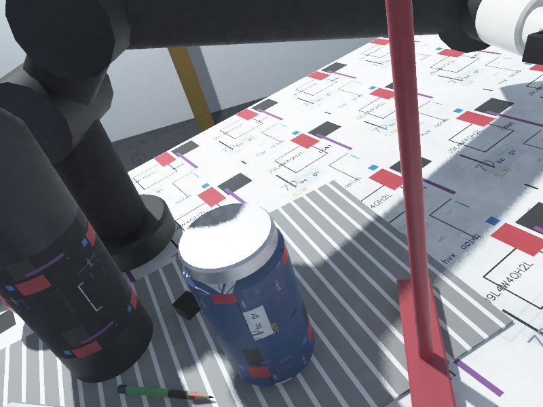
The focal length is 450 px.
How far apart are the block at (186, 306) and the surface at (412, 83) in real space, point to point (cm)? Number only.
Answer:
32.4
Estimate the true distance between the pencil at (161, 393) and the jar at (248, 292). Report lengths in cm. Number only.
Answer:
15.5
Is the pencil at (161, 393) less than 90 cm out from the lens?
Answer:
Yes
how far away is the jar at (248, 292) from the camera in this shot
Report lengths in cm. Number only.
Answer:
30.3
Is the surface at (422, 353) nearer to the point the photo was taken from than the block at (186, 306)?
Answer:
Yes
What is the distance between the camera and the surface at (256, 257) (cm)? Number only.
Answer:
29.6
